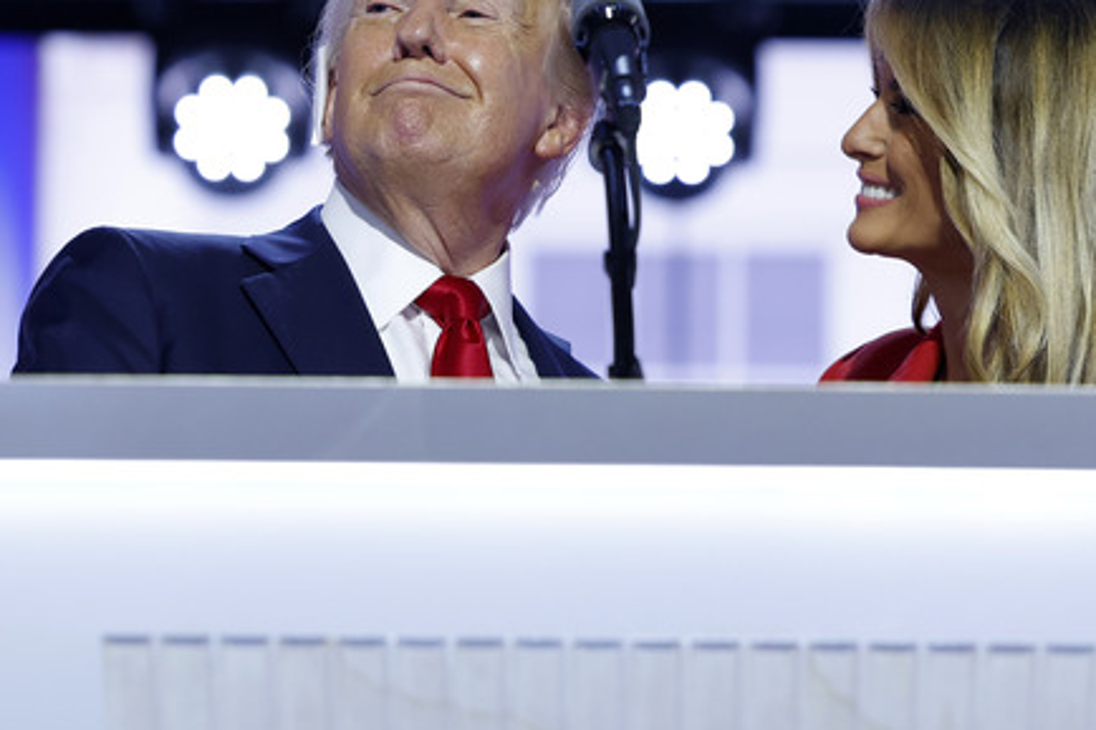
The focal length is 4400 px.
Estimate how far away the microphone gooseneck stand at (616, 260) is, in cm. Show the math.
Edge pixels: (615, 120), (624, 380)
Actual span ≈ 17.5 cm
Apparent span = √((624 − 615)² + (380 − 120)²) = 260 px
Distance from the camera = focal length × actual span ÷ apparent span = 4400 × 17.5 ÷ 260 = 296.2 cm
